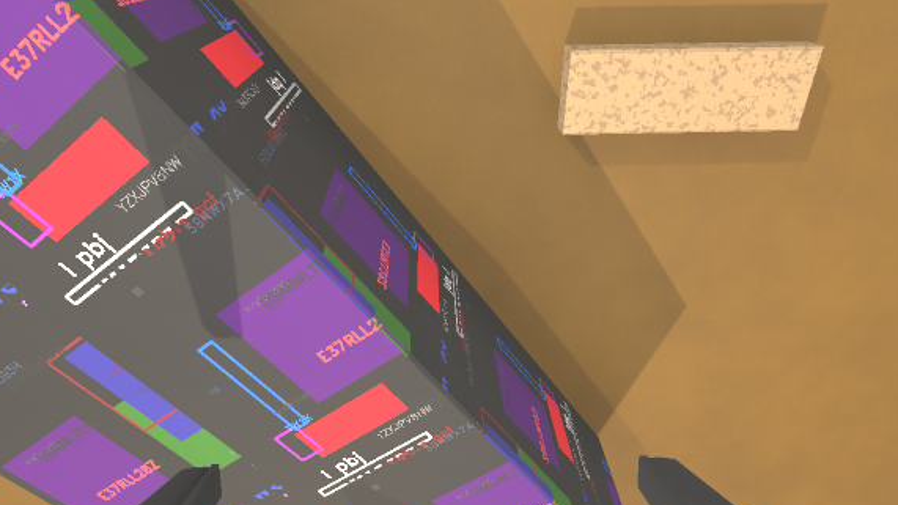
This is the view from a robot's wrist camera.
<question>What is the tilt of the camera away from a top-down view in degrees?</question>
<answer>29</answer>
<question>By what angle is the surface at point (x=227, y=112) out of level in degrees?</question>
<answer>90</answer>
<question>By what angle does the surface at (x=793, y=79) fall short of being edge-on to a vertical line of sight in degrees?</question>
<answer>90</answer>
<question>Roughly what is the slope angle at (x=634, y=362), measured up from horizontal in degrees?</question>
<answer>0</answer>
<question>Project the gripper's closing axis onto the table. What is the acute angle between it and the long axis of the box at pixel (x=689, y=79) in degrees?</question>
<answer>1</answer>
